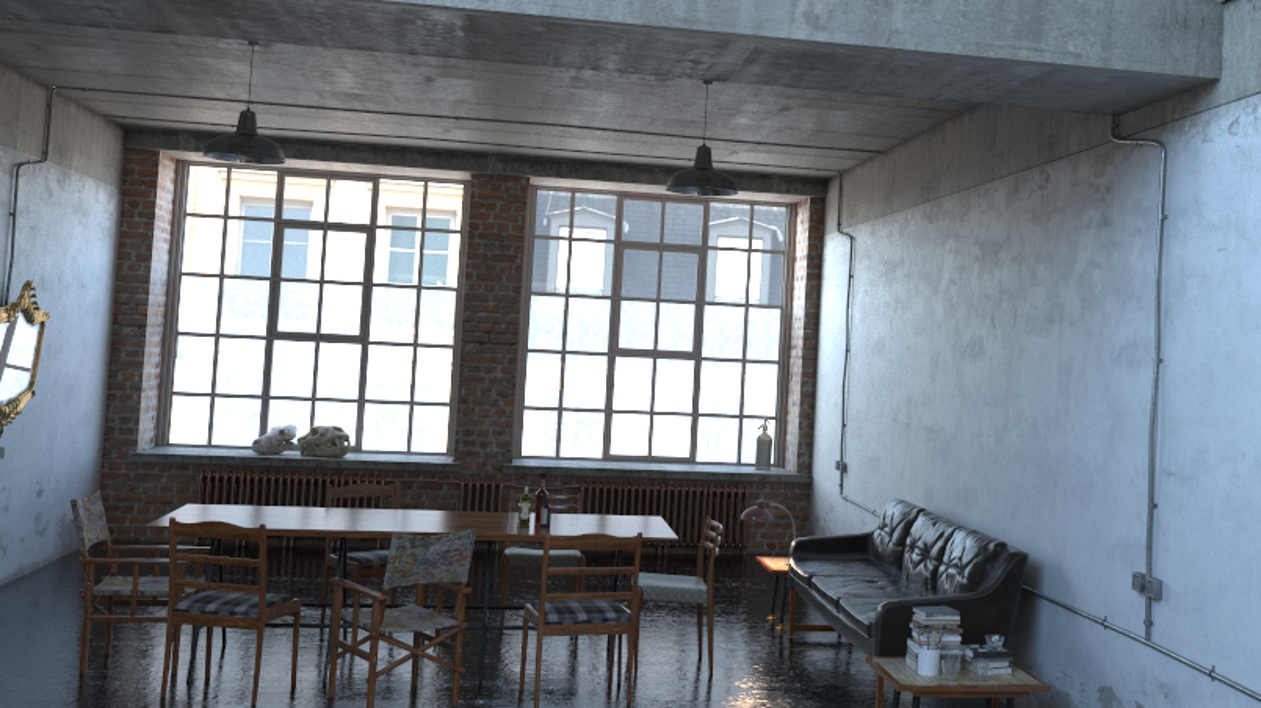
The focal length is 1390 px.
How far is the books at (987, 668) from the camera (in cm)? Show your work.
Opposite edges: (963, 668), (1013, 670)
Real size ~ 26.7 cm
Apparent size = sqrt((1013 - 963)**2 + (670 - 668)**2) = 50 px
Depth = focal length * real size / apparent size = 1390 * 26.7 / 50 = 742.3 cm
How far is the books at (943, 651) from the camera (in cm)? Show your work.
Opposite edges: (906, 651), (963, 654)
Real size ~ 30.7 cm
Apparent size = sqrt((963 - 906)**2 + (654 - 651)**2) = 57 px
Depth = focal length * real size / apparent size = 1390 * 30.7 / 57 = 748.6 cm
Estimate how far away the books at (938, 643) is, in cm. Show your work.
Opposite edges: (907, 645), (964, 645)
Real size ~ 30.4 cm
Apparent size = 964 - 907 = 57 px
Depth = focal length * real size / apparent size = 1390 * 30.4 / 57 = 741.3 cm
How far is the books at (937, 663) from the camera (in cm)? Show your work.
Opposite edges: (904, 660), (962, 661)
Real size ~ 31.0 cm
Apparent size = sqrt((962 - 904)**2 + (661 - 660)**2) = 58 px
Depth = focal length * real size / apparent size = 1390 * 31.0 / 58 = 742.9 cm
